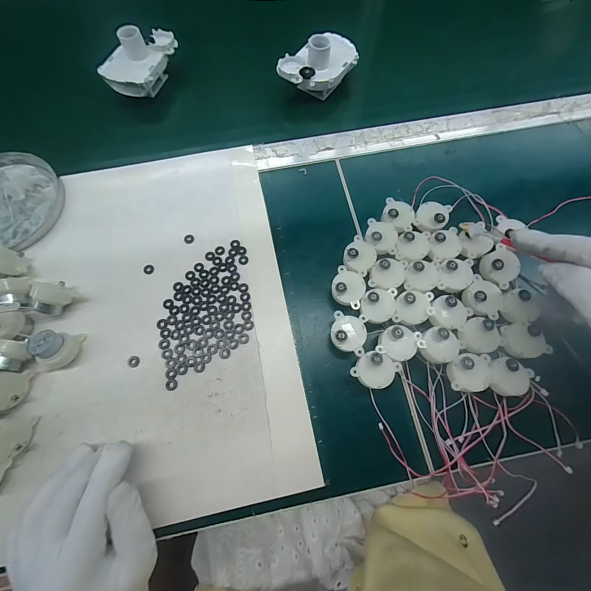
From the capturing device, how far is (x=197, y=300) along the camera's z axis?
28.9 centimetres

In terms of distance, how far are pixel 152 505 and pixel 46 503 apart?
72mm

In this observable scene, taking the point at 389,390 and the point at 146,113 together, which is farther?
the point at 146,113

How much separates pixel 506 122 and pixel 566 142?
0.075 metres

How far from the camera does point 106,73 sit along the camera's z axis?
1.152 feet

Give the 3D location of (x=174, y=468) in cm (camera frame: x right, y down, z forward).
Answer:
(-10.5, 14.9, 23.9)

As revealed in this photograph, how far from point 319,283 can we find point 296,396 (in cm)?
11.6

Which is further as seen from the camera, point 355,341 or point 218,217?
point 218,217

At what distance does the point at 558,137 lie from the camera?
0.350 meters

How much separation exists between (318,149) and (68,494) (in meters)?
0.409

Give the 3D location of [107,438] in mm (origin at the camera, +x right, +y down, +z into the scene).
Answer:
(-167, 127, 246)

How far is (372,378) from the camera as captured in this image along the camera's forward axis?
241 millimetres

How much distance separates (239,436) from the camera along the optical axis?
248 millimetres

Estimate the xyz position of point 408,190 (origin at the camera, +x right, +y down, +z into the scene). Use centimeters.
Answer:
(13.4, -12.5, 33.0)

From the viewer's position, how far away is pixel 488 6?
111.0cm

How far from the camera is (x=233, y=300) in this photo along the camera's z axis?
288mm

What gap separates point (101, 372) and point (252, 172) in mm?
271

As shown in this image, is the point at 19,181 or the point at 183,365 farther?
the point at 19,181

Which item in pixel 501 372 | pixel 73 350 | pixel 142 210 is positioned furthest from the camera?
pixel 142 210

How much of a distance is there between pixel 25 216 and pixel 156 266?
172mm

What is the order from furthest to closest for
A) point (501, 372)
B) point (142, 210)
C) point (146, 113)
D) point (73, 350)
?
1. point (146, 113)
2. point (142, 210)
3. point (73, 350)
4. point (501, 372)

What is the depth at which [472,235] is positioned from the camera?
0.894 feet

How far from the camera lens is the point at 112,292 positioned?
29.0 centimetres
